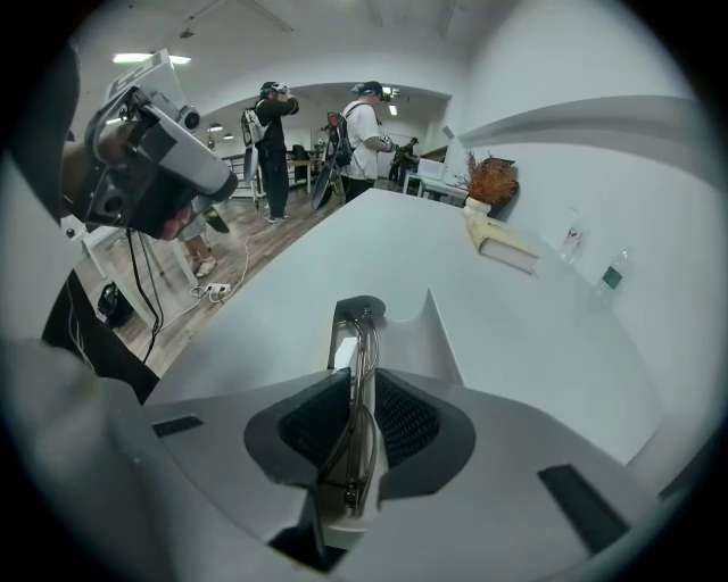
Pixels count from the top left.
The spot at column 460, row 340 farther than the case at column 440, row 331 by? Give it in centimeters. 5.1 centimetres.
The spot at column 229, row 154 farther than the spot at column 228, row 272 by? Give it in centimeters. 177.0 centimetres.
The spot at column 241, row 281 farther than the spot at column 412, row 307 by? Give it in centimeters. 108.0 centimetres.
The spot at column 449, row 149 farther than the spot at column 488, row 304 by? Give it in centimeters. 193.9 centimetres.
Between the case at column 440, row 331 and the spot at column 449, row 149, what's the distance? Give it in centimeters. 332.1 centimetres.
